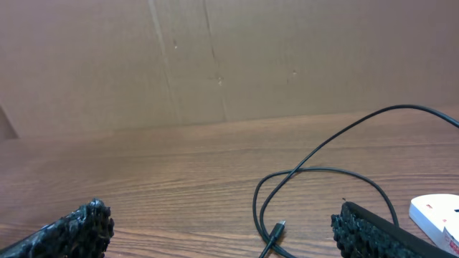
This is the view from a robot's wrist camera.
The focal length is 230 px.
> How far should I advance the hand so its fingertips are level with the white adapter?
5.2 inches
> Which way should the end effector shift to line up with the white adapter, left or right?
right
